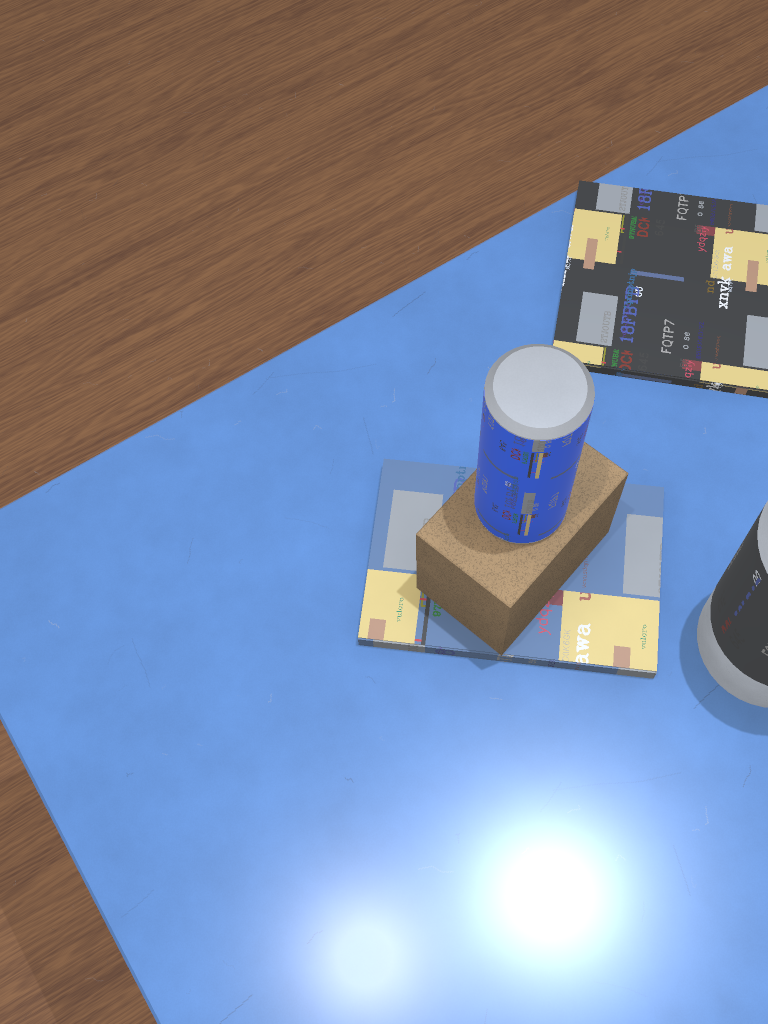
<question>Of the can seen at (531, 440) and the spot at pixel (723, 276), which sits deeper in the scene? Format: JSON</question>
<answer>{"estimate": "spot at pixel (723, 276)"}</answer>
<question>between the spot at pixel (678, 286) and the box seen at (506, 571) which is further from camera
Format: JSON</question>
<answer>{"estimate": "spot at pixel (678, 286)"}</answer>
<question>Compute the depth of the spot at pixel (378, 167) in camera coordinates. In m, please. Format: JSON</question>
<answer>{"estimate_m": 2.012}</answer>
<question>depth of the spot at pixel (115, 65)
In m, please. Format: JSON</question>
<answer>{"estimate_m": 2.121}</answer>
<question>Guess how far the spot at pixel (655, 588) is from the lens. In m, please. Format: JSON</question>
<answer>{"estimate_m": 0.777}</answer>
<question>how far away is the spot at pixel (359, 236) from the camera in this shot
In m, please. Format: JSON</question>
<answer>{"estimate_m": 1.956}</answer>
<question>i need the depth for the spot at pixel (549, 915)
In m, please. Format: JSON</question>
<answer>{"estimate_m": 0.710}</answer>
<question>Could you work out the distance between the box seen at (506, 571) and the can seen at (531, 440), in m? Format: JSON</question>
<answer>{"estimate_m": 0.130}</answer>
